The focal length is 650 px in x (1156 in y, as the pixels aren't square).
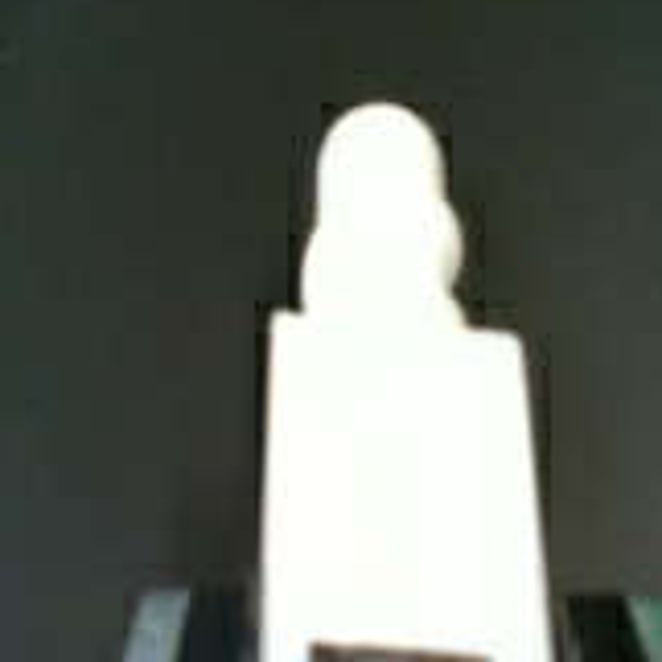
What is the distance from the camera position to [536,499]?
0.105 m

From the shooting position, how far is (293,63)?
0.130 metres

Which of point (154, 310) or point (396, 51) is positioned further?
point (396, 51)

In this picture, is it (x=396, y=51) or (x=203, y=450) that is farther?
(x=396, y=51)

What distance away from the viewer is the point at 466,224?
4.74 inches

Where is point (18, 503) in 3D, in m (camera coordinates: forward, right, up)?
(0.101, -0.047, -0.014)

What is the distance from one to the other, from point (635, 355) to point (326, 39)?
2.70 inches

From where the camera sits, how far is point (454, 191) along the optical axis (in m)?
0.122

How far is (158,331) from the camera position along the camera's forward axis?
110 mm

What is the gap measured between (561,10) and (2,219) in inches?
4.45

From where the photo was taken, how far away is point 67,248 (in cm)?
11.4

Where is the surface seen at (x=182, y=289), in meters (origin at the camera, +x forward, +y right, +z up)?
(0.113, -0.025, 0.004)

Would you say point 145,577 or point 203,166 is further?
point 203,166

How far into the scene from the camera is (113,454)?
0.104 metres

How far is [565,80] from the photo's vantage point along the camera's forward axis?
133 millimetres

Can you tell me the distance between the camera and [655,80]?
13.4cm

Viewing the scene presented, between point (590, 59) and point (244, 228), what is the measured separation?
76 millimetres

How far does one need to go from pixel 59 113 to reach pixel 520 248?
87mm

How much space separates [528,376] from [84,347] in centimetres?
7.5

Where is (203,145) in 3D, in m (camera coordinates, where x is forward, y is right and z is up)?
(0.122, -0.024, 0.020)

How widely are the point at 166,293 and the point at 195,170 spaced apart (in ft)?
0.052
